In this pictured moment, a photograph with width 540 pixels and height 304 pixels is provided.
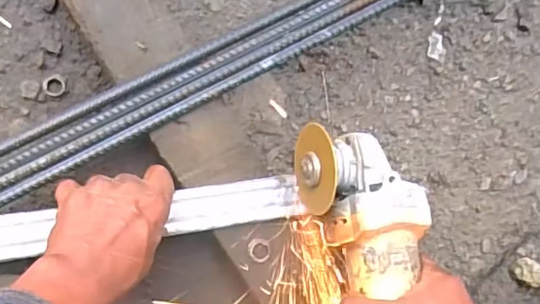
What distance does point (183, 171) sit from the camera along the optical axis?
1.549ft

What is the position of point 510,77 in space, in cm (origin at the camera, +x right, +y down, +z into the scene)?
(25.2, -7.7, 63.3)

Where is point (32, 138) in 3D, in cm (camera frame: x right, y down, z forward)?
(-19.5, -1.2, 42.6)

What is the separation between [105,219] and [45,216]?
0.241 feet

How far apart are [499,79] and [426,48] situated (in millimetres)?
90

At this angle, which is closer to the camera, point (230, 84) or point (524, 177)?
point (230, 84)

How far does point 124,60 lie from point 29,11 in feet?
0.401

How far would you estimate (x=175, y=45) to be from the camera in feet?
1.549

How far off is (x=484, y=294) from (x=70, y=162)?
0.465 meters

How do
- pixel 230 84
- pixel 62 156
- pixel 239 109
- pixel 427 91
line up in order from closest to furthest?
pixel 62 156
pixel 230 84
pixel 239 109
pixel 427 91

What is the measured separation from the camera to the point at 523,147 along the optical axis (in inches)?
25.16

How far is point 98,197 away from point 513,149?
0.455 metres

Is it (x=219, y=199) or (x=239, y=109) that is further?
(x=239, y=109)

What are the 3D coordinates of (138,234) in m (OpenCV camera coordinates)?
(-0.100, 0.062, 0.398)

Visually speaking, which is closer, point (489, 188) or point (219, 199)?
point (219, 199)

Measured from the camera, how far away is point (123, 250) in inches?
15.19

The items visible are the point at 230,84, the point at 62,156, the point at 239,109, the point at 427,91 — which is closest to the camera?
the point at 62,156

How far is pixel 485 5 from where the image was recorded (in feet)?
2.041

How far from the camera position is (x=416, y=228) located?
1.481 ft

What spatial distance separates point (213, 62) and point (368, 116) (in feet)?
0.635

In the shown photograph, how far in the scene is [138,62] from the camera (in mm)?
458

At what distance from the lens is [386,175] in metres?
0.448

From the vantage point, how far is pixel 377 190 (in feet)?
1.469
